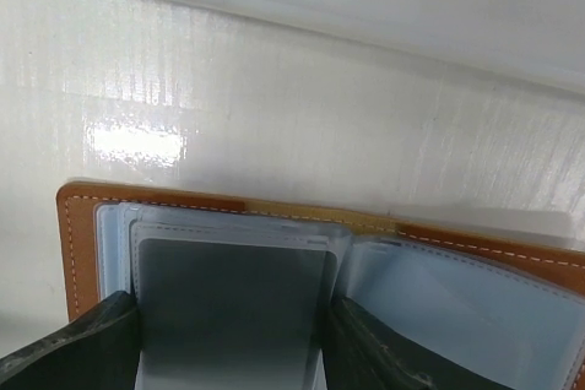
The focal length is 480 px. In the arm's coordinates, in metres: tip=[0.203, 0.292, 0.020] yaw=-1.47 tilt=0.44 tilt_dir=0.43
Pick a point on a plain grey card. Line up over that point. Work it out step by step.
Plain grey card: pixel (227, 310)
Going straight down, the gripper lands at: (231, 306)
Gap right in the picture ≈ -0.001 m
Gap up in the picture ≈ 0.004 m
Picture right, in the arm's axes = (cos(yaw), sin(yaw)) = (cos(-1.47), sin(-1.47)) = (0.101, -0.995)
Picture up, in the arm's axes = (-sin(yaw), cos(yaw)) = (0.995, 0.101)
Move = gap right × picture right + gap up × picture up = -0.001 × (0.101, -0.995) + 0.004 × (0.995, 0.101) = (0.004, 0.001) m
Goal = tip + move = (0.203, 0.292) + (0.004, 0.001) = (0.207, 0.293) m
Length of the move = √(0.004² + 0.001²) = 0.004 m
Lined up before the move (within 0.02 m)? 0.004 < 0.02, so yes
